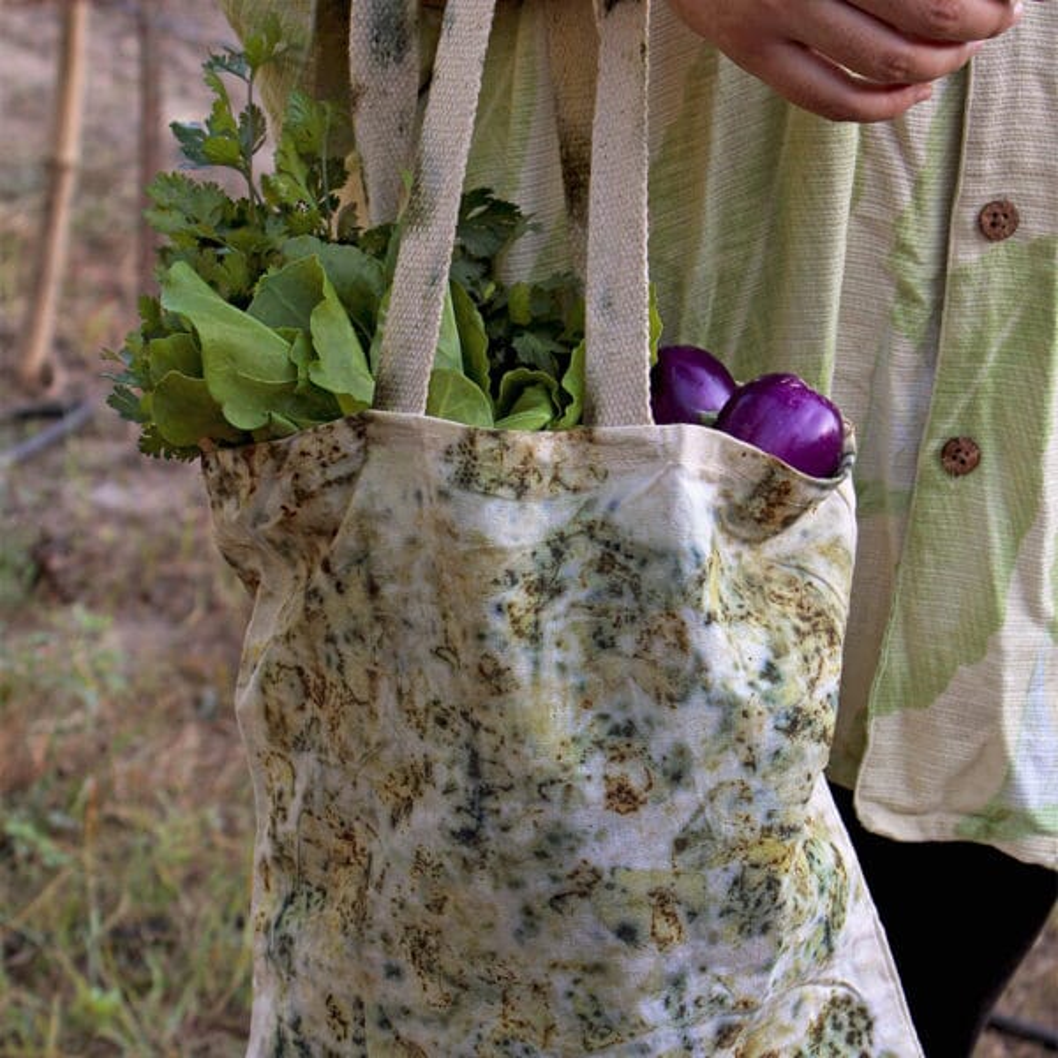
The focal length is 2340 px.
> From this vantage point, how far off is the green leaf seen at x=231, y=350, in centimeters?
128 centimeters
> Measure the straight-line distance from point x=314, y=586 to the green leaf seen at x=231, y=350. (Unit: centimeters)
14 centimeters
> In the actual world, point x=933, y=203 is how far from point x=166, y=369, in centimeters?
49 centimeters
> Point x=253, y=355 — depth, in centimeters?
129 centimeters
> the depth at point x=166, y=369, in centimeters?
132 centimeters
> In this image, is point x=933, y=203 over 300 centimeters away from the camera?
no
